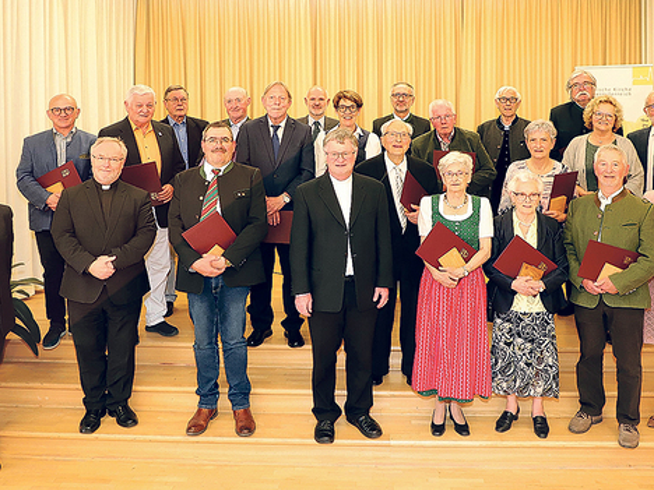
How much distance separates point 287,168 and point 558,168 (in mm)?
1579

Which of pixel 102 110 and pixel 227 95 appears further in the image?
pixel 102 110

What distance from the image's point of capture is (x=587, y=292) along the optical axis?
10.5ft

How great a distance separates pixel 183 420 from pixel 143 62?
5253mm

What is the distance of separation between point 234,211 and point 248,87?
466 centimetres

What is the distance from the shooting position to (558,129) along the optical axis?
4.28 meters

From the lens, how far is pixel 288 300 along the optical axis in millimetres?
3992

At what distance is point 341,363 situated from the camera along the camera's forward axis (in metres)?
3.95

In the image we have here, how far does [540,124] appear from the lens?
139 inches

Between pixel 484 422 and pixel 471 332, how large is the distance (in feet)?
2.21

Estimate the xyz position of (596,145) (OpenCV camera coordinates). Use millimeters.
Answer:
(1619, -598, 3784)

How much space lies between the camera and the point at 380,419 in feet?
11.5

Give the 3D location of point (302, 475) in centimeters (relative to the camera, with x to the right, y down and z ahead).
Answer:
(-12, 116, 310)

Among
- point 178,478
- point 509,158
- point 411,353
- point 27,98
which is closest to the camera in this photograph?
point 178,478

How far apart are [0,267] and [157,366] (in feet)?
4.19

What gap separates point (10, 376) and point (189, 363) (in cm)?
110

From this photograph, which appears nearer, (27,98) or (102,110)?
(27,98)

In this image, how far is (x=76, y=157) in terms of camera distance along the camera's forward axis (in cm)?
384

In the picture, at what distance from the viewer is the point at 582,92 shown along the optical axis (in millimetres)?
4244

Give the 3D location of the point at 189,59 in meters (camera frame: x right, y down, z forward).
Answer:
(-1.66, -2.25, 7.44)

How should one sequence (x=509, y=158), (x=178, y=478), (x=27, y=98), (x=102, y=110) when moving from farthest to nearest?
(x=102, y=110) > (x=27, y=98) > (x=509, y=158) > (x=178, y=478)

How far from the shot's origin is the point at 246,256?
10.3ft

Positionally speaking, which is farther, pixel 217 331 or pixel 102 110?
pixel 102 110
